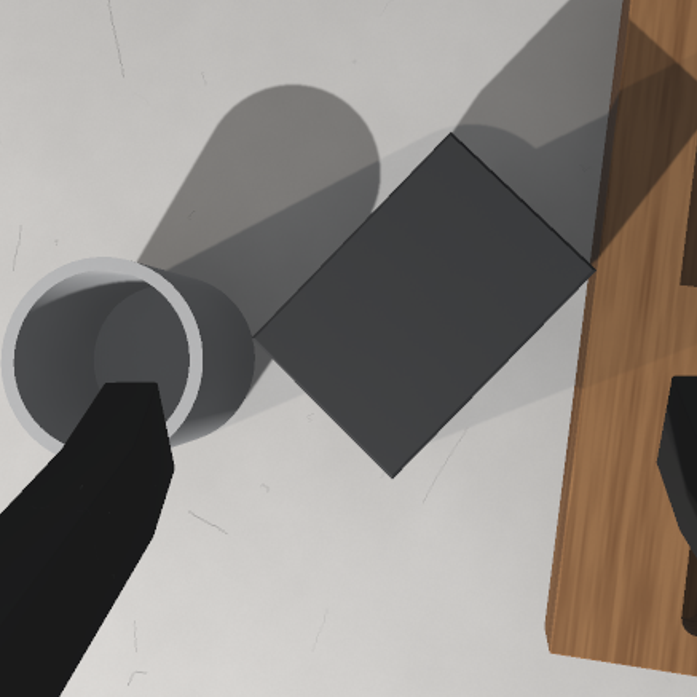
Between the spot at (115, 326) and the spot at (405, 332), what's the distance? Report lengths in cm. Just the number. 11.8
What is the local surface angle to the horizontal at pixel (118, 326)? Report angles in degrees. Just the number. 0
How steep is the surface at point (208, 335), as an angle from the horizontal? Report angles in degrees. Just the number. 90
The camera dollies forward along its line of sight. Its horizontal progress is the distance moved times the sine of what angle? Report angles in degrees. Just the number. 9
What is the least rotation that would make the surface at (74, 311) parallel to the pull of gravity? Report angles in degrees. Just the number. 1
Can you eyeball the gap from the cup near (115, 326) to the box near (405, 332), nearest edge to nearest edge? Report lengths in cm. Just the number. 1.8
